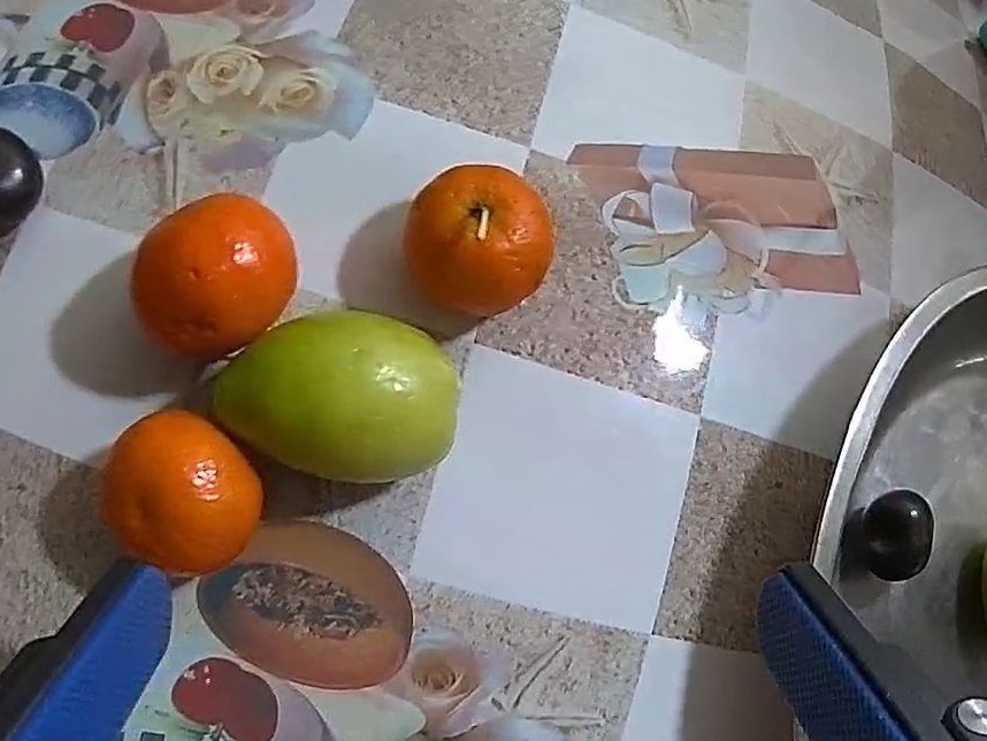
The distance from the camera to the green mango seen at [339, 395] is 6 inches.
The actual length of the green mango seen at [339, 395] is close to 2 inches.
